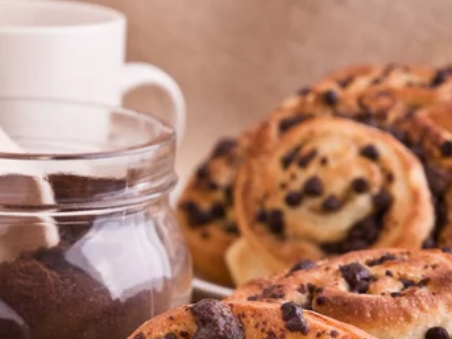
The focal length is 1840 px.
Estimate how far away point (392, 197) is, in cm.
62.3
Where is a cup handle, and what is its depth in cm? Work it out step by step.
Pixel: (161, 82)
Endpoints: (128, 62), (186, 118)
Apparent size = √((186 − 128)² + (118 − 62)²) = 81 px
True size ≈ 3.1 cm
Depth = focal length × true size ÷ apparent size = 1840 × 3.1 ÷ 81 = 70.4 cm
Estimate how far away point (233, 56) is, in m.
0.841
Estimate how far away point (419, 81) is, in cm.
69.9
